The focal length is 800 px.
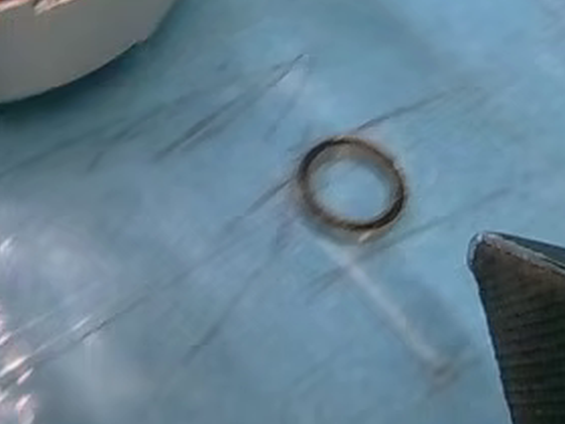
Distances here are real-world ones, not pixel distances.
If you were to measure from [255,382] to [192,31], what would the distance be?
0.074 m

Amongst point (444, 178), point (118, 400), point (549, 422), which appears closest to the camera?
point (549, 422)

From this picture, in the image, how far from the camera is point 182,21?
0.544 ft

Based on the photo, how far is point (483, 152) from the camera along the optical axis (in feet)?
0.529

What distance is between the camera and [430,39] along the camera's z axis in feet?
0.568

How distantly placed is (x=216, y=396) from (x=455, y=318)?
0.141ft

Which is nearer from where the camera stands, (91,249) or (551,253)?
(551,253)

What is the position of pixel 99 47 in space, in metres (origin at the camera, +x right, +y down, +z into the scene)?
(-0.032, -0.029, 0.138)

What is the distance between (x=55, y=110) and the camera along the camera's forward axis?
0.500ft

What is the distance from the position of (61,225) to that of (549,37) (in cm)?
10.9

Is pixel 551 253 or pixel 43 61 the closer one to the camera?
pixel 551 253

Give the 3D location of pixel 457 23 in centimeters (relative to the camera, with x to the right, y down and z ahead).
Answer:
(3.6, -4.0, 17.6)

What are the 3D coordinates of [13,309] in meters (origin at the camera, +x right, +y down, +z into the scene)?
(-0.046, 0.017, 0.133)

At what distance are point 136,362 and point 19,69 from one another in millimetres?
53

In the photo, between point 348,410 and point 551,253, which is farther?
point 348,410

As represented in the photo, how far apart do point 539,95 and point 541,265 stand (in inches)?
3.34

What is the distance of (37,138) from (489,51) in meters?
0.094

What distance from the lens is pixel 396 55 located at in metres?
0.170

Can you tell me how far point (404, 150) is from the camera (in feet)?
0.520

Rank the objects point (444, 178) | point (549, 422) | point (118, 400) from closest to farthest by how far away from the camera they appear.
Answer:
point (549, 422)
point (118, 400)
point (444, 178)

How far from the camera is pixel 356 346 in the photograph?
140mm

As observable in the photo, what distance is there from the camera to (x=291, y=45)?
167 millimetres

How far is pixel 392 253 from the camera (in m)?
0.148
